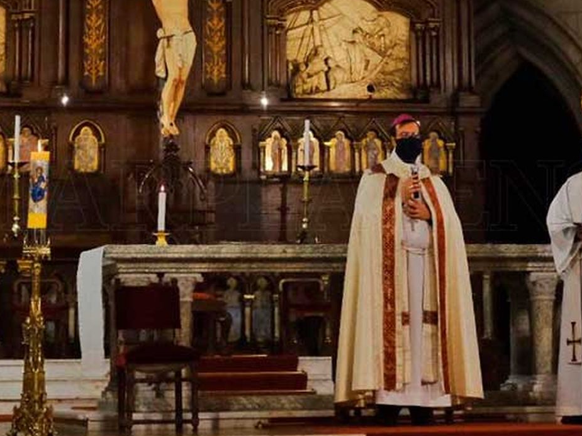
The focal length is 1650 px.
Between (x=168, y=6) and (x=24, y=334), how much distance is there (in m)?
7.54

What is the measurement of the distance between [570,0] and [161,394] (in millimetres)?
9807

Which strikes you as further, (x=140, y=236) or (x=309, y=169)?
(x=140, y=236)

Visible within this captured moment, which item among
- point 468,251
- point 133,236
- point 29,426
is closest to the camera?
point 29,426

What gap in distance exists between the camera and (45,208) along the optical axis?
31.7 feet

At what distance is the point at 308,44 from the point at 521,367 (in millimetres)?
6718

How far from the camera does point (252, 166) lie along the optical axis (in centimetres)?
1749

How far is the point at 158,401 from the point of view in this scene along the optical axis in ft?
36.1

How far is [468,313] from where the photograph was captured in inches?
415

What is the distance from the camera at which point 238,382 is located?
39.0 ft

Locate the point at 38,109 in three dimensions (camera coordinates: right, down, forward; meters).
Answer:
(-2.63, -1.14, 17.13)

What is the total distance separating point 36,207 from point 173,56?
726 cm

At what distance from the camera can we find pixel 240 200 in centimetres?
1741

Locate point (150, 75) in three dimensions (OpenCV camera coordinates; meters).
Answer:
(-1.49, -1.52, 17.47)

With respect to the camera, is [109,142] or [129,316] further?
[109,142]

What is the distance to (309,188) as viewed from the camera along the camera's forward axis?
1714 centimetres

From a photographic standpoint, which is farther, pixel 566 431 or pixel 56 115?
pixel 56 115

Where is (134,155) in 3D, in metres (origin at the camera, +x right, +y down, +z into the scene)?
(-1.65, -0.66, 17.32)

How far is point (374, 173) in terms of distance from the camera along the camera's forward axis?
34.9ft

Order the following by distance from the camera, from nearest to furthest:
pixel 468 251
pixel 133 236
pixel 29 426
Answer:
1. pixel 29 426
2. pixel 468 251
3. pixel 133 236

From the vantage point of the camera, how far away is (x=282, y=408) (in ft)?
36.8

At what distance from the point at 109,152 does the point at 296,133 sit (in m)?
2.02

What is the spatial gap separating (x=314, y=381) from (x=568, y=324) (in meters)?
2.78
